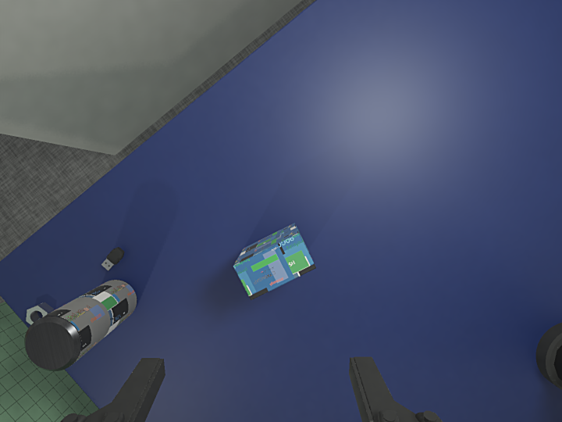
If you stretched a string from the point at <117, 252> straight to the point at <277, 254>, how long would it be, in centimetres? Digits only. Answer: 22
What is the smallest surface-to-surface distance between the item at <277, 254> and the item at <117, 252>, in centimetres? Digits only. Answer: 15
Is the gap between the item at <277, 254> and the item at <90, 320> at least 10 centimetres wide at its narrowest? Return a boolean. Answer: True
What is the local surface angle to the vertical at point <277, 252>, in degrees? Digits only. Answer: 90
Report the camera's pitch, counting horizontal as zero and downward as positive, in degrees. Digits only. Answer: 86
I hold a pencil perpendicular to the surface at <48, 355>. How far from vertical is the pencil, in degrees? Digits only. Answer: 0
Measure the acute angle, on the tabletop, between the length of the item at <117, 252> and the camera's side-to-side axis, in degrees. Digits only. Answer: 48
